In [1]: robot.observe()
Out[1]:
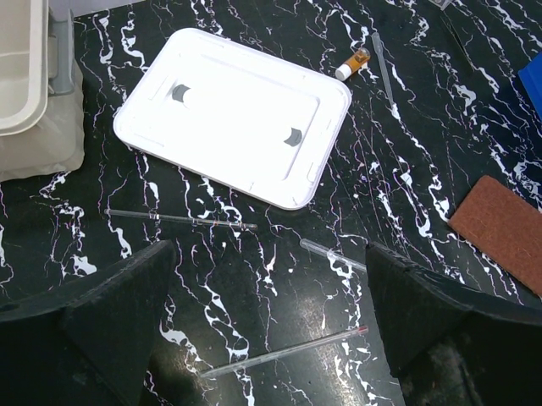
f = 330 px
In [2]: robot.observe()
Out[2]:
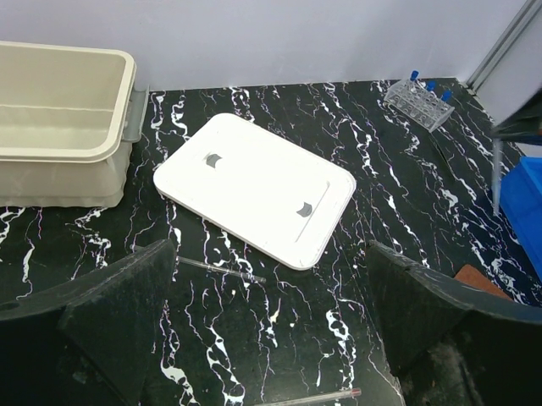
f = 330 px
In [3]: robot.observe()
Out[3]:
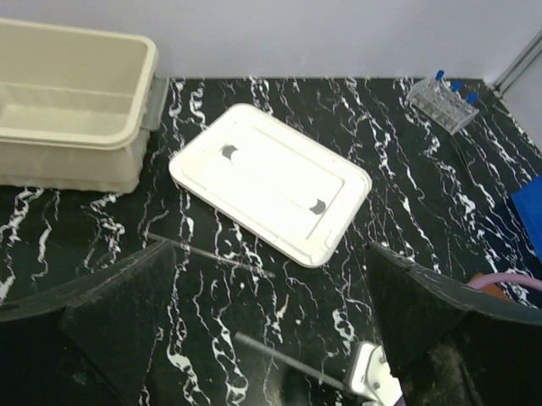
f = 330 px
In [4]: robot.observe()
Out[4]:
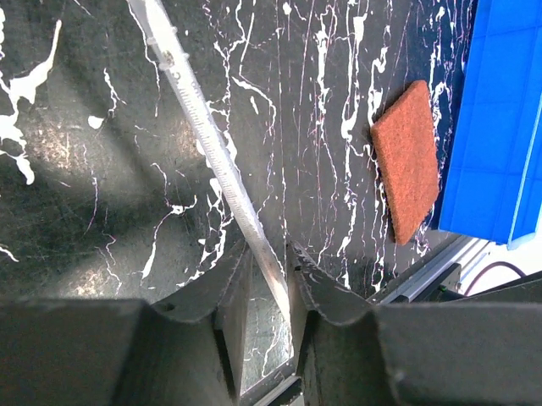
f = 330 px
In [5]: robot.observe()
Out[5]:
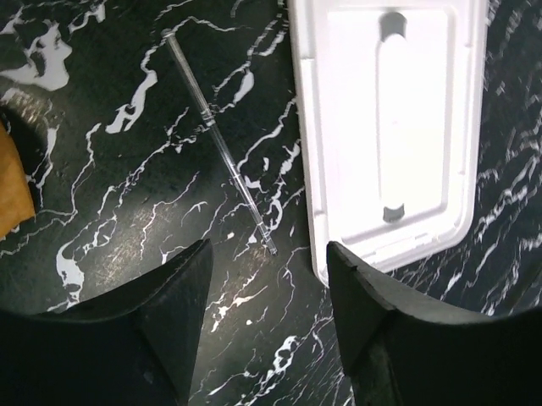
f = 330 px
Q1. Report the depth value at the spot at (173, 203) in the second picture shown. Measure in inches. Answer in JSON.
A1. {"answer_in": 20.5}

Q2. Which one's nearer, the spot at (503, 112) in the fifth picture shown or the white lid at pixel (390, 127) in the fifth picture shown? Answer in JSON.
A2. {"answer": "white lid at pixel (390, 127) in the fifth picture shown"}

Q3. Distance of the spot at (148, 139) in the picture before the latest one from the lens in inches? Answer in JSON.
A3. {"answer_in": 6.3}

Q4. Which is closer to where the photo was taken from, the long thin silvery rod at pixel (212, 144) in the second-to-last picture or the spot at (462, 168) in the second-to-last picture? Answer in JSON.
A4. {"answer": "long thin silvery rod at pixel (212, 144) in the second-to-last picture"}

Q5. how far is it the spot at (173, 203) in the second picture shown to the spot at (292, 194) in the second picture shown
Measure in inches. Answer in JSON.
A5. {"answer_in": 7.7}

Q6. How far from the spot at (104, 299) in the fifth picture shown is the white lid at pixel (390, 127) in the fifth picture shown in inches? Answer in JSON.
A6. {"answer_in": 12.0}

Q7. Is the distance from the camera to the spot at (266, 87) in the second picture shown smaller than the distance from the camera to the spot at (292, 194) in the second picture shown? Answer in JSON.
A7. {"answer": false}

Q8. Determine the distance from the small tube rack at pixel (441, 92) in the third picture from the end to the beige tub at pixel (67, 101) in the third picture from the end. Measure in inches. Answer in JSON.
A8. {"answer_in": 29.7}

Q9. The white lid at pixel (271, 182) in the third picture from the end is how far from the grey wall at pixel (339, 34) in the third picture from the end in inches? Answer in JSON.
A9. {"answer_in": 13.7}

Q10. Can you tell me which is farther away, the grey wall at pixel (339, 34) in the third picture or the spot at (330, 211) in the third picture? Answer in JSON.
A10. {"answer": "grey wall at pixel (339, 34) in the third picture"}

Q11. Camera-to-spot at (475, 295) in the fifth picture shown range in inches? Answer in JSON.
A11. {"answer_in": 18.3}

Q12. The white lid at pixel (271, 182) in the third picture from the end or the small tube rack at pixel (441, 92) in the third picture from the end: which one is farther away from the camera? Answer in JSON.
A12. {"answer": "small tube rack"}

